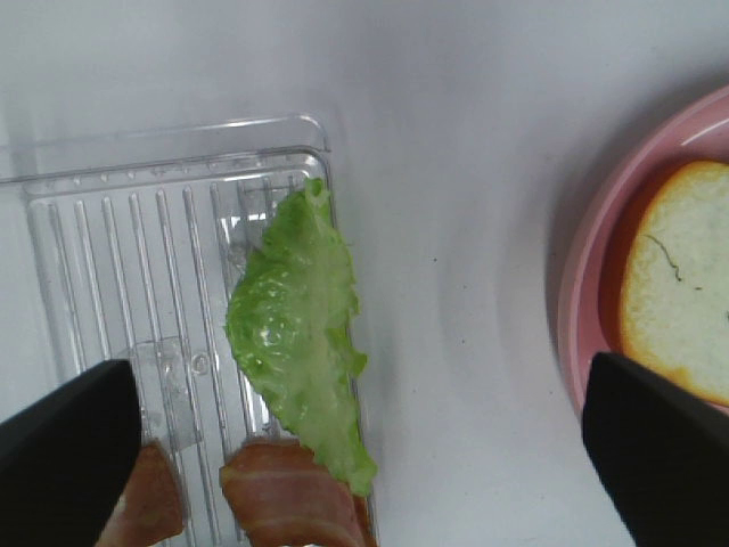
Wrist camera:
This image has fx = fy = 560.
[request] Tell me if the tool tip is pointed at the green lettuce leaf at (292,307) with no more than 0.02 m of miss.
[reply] nope
